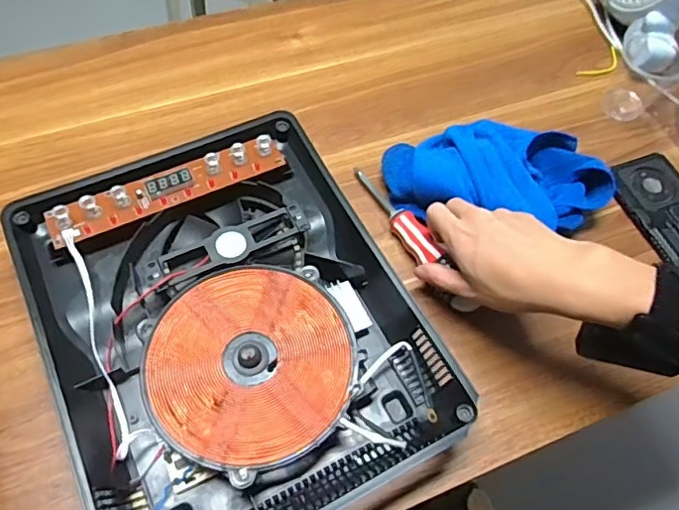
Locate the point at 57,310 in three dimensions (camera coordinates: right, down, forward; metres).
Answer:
(-0.228, 0.045, 0.446)

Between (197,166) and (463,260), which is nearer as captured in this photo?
(463,260)

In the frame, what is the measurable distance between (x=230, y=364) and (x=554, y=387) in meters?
0.28

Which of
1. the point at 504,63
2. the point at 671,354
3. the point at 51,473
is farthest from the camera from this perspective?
the point at 504,63

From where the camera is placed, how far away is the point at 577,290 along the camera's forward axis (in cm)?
38.0

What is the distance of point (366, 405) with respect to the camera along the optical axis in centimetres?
43.8

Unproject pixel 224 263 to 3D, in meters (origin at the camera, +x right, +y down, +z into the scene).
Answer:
(-0.096, 0.007, 0.458)

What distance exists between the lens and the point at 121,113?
599mm

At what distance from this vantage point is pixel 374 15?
0.70m

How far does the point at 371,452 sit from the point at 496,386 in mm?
124

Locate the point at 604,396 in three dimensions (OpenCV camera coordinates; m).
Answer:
(0.225, 0.120, 0.469)

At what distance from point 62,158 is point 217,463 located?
1.220ft

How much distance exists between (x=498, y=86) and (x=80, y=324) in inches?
20.69

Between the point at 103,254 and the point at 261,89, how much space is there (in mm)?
260

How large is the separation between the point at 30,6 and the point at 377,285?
247.0 cm

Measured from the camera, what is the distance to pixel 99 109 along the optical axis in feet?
1.97

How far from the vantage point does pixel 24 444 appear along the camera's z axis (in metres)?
0.42

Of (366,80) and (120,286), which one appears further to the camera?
(366,80)

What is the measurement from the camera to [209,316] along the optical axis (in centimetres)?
42.9

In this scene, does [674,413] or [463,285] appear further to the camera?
[674,413]

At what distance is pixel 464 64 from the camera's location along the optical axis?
670 millimetres

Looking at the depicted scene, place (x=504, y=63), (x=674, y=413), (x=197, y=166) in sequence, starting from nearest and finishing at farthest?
(x=197, y=166)
(x=504, y=63)
(x=674, y=413)

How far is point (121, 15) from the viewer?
2380 millimetres
